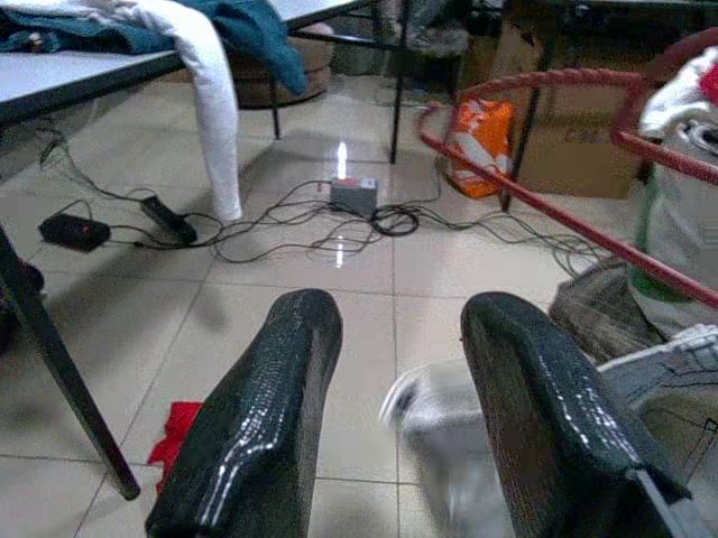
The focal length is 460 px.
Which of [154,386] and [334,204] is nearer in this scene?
[154,386]

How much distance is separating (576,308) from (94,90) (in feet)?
2.306

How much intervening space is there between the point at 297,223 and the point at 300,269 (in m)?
0.220

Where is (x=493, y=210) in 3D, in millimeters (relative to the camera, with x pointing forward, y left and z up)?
(1584, -459, 203)

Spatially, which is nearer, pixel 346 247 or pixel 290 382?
pixel 290 382

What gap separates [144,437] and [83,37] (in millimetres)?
706

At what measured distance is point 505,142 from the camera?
5.061 feet

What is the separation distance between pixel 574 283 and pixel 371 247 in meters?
0.748

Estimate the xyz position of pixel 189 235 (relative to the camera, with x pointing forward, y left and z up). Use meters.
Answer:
(1.342, 0.507, 0.096)

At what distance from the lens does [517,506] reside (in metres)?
0.073

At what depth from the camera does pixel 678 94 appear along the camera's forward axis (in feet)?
1.722

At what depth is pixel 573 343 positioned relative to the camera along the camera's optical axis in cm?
7.3

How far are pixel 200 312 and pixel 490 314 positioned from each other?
3.757 feet

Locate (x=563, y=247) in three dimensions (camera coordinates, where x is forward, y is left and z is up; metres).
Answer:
(1.448, -0.646, 0.068)

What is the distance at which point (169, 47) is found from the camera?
0.609 metres

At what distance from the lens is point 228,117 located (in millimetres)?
677

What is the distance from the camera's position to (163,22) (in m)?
0.597

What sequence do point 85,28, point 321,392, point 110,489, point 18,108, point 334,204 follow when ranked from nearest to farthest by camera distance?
1. point 321,392
2. point 18,108
3. point 85,28
4. point 110,489
5. point 334,204

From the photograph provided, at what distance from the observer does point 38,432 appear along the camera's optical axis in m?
0.892

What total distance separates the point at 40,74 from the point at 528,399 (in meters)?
0.622

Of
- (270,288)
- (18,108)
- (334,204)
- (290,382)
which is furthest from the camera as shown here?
(334,204)

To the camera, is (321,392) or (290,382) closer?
(290,382)

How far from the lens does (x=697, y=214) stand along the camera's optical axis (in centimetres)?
51.9
